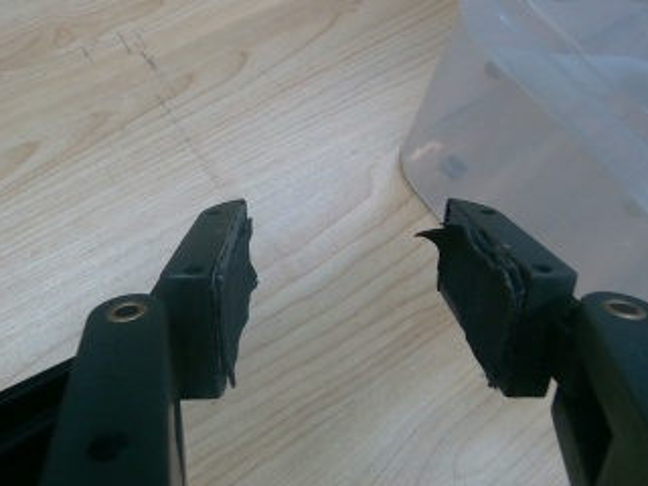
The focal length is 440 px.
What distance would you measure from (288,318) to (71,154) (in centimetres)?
13.0

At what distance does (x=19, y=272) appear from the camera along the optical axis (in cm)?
18.2

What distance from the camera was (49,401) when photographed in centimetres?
6.7

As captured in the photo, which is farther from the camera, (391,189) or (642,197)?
(391,189)

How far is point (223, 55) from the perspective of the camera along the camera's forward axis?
23.9cm

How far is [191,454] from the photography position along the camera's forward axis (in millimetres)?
164

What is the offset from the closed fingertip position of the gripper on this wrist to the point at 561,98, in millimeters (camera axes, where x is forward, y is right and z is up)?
(11, 60, 48)

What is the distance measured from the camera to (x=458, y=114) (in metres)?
0.168

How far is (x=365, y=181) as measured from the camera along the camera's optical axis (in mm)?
218

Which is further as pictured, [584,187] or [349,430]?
[349,430]

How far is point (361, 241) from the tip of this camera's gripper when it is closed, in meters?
0.092

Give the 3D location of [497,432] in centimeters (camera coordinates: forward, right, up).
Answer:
(18.0, 7.0, -7.7)

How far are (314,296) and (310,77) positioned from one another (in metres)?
0.123

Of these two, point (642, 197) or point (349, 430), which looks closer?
point (642, 197)

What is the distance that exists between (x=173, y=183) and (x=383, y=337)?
0.393 ft

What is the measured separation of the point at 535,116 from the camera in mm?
138

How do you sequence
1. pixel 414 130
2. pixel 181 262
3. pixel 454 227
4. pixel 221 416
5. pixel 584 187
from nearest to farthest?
pixel 181 262 < pixel 454 227 < pixel 584 187 < pixel 221 416 < pixel 414 130

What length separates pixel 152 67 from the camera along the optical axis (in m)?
0.230

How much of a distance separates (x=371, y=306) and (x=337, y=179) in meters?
0.065

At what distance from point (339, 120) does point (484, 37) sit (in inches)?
4.02

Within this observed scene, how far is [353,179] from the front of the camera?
21.8cm

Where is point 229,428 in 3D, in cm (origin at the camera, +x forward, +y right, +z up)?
(16.9, -3.7, -7.2)

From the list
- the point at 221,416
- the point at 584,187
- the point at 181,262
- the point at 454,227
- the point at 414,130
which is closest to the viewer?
the point at 181,262

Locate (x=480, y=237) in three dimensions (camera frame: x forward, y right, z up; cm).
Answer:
(9.6, 3.4, 0.1)

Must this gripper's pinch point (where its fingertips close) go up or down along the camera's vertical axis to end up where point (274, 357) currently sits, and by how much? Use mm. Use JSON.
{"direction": "down", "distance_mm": 40}

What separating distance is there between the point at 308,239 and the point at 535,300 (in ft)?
0.433

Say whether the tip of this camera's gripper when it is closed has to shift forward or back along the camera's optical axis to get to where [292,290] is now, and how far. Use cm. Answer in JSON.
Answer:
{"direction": "forward", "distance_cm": 7.9}
